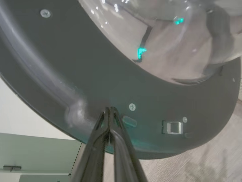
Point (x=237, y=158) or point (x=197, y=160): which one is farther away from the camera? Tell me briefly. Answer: My answer is point (x=197, y=160).
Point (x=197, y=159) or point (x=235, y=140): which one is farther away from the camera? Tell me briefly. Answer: My answer is point (x=197, y=159).
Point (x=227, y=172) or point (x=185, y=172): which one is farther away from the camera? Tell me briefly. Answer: My answer is point (x=185, y=172).
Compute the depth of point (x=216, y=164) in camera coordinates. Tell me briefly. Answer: Approximately 48.0 centimeters.
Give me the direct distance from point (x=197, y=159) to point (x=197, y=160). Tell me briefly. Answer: It's about 0.5 centimeters.
